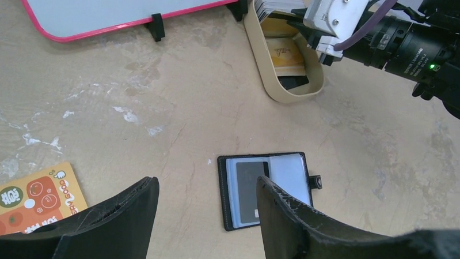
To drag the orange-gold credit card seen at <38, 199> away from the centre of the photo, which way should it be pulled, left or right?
Left.

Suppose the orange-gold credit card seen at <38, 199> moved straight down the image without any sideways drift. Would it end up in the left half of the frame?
Yes.

